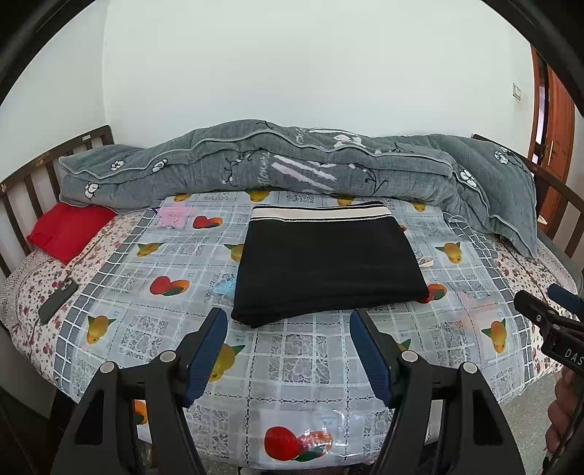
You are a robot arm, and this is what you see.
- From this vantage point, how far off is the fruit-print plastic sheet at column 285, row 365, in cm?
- Close to 27 cm.
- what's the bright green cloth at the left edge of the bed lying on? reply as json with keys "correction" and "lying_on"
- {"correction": "the cloth is red, not green", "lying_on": "a floral patterned cover"}
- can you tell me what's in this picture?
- a dark folded garment lies on a fruit-patterned sheet spread over a bed, with a bunched-up grey quilt behind it, a red cloth off to the left and black gripper jaws at the edges of the view.
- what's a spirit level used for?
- it's used to check whether a surface is perfectly horizontal or vertical.
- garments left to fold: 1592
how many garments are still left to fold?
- 1592 garments
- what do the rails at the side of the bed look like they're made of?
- they look like dark brown wood.
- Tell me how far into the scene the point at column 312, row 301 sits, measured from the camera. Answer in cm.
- 34 cm.
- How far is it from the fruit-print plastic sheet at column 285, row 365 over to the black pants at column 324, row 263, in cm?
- Roughly 19 cm in a straight line.
